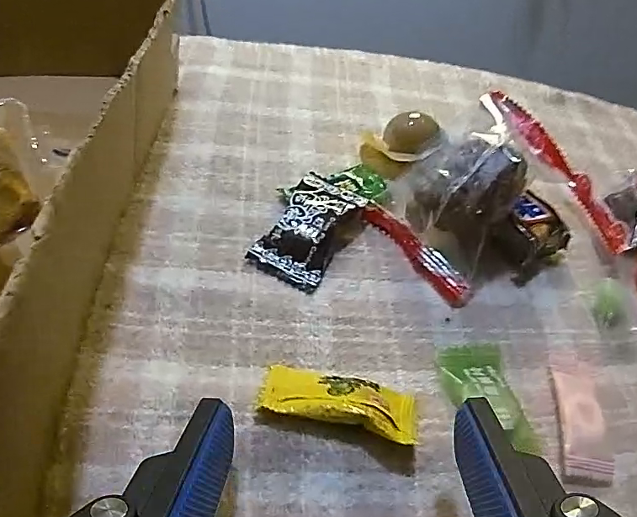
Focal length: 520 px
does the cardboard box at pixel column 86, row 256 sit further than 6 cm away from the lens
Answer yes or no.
Yes

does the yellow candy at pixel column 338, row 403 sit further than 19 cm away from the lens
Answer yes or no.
No

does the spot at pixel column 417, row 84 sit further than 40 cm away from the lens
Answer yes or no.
No

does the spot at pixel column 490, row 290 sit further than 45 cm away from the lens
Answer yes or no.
No

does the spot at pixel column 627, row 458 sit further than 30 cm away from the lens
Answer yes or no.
No

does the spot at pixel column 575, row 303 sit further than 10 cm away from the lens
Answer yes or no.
Yes

